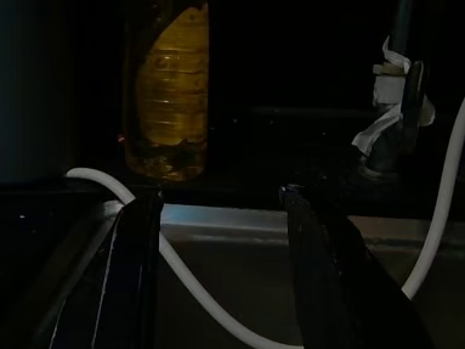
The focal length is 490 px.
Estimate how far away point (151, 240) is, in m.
0.083
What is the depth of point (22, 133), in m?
0.422
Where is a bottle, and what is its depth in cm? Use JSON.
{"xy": [170, 77], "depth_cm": 45.0}
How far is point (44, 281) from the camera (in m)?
0.333
